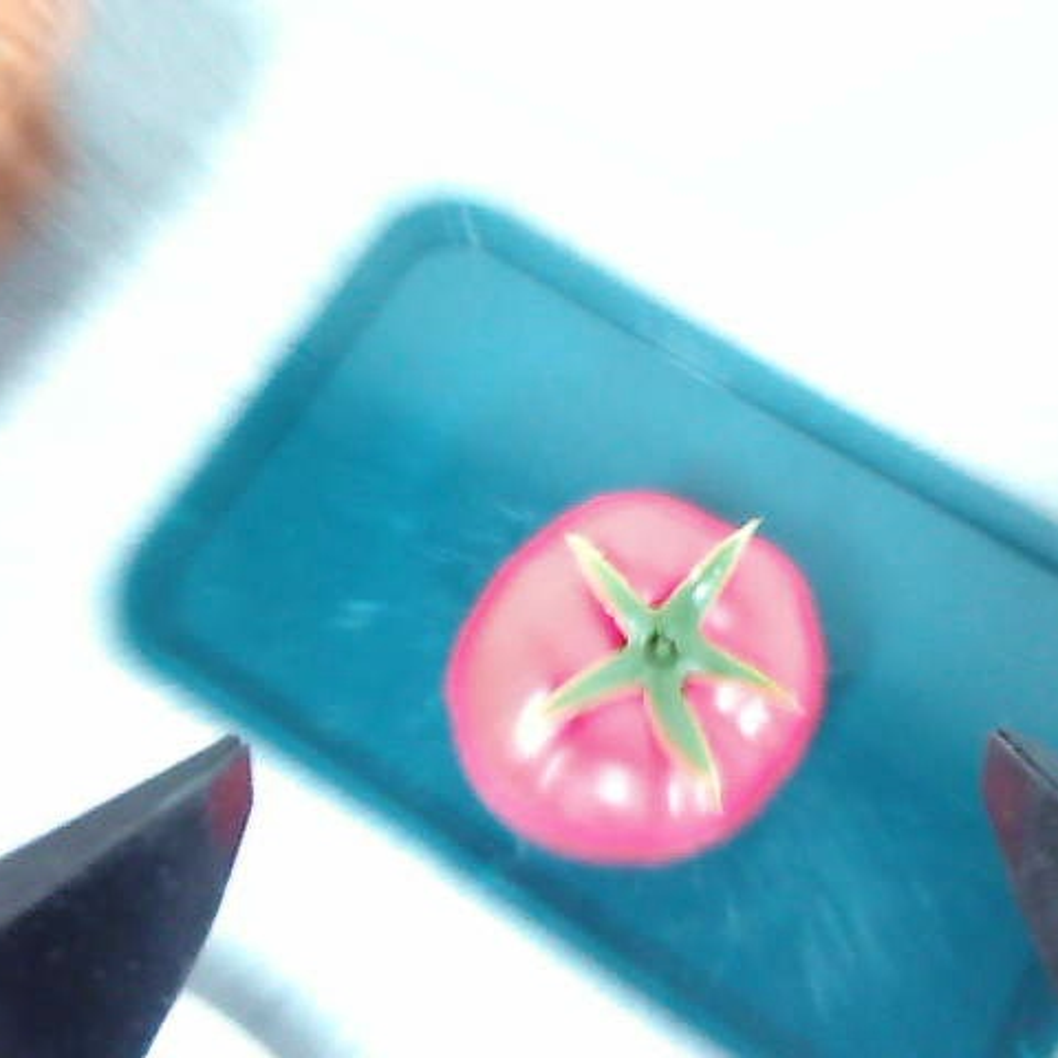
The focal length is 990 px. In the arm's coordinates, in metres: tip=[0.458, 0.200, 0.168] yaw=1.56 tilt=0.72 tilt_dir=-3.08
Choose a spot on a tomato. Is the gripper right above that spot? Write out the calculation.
Tomato: pixel (638, 677)
Spot straight below the gripper: (639, 809)
Error right in the picture ~ 0.000 m
Error up in the picture ~ 0.023 m
Picture right, in the arm's axes = (cos(yaw), sin(yaw)) = (cos(1.56), sin(1.56)) = (0.011, 1.000)
Picture up, in the arm's axes = (-sin(yaw), cos(yaw)) = (-1.000, 0.011)
Move = error right * picture right + error up * picture up = 0.000 * (0.011, 1.000) + 0.023 * (-1.000, 0.011) = (-0.023, 0.000) m
Goal = tip + move = (0.458, 0.200) + (-0.023, 0.000) = (0.435, 0.200) m
Length of the move = sqrt((-0.023)**2 + 0.000**2) = 0.023 m
Lined up (within 0.02 m)? 0.023 >= 0.02, so no
